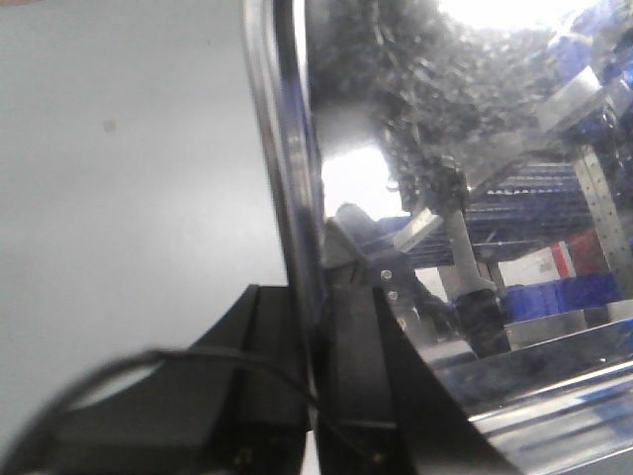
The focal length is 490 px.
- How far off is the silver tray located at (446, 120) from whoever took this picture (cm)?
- About 18.0 cm.
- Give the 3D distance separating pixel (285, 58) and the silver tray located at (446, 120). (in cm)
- ~7.2 cm
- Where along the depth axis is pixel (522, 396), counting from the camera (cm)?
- Approximately 21.7 cm.
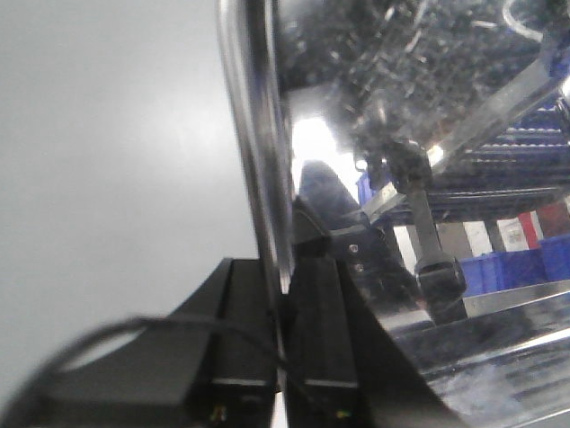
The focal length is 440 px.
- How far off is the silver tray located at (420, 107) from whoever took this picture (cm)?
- About 30.3 cm.
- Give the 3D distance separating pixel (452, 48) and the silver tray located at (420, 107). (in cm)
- ~4.6 cm
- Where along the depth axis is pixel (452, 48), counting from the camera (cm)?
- Approximately 30.2 cm.
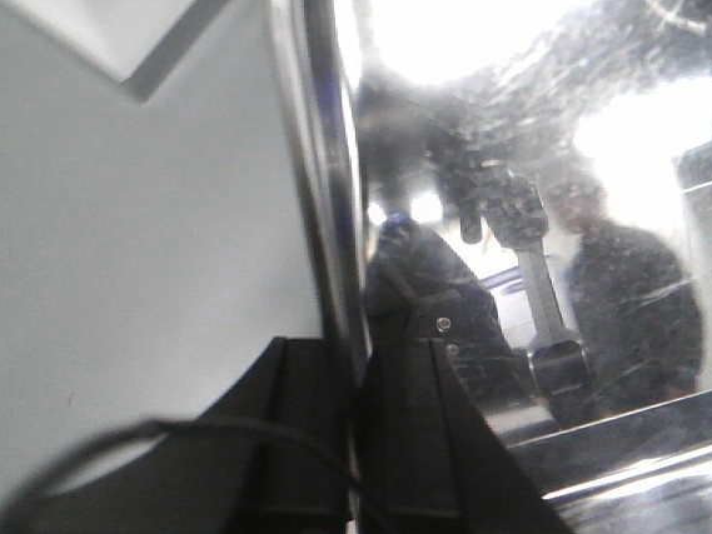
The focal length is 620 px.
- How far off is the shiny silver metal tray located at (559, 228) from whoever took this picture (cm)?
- About 19.3 cm.
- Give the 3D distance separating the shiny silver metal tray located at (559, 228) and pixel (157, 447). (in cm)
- ~15.1 cm
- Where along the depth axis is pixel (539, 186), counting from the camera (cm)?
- Approximately 18.8 cm.
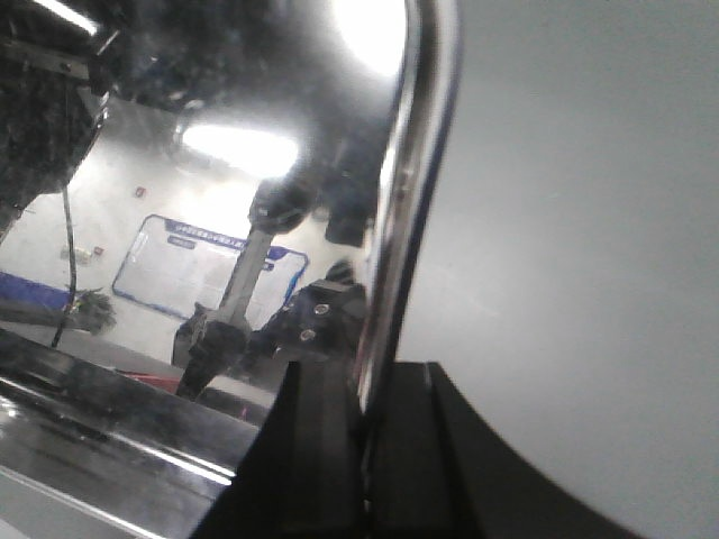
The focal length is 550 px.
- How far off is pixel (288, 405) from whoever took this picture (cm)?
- About 9.9 cm.
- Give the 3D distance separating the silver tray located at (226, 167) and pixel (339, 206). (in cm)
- ~4.4 cm
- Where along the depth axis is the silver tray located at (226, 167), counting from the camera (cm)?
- Approximately 20.1 cm.
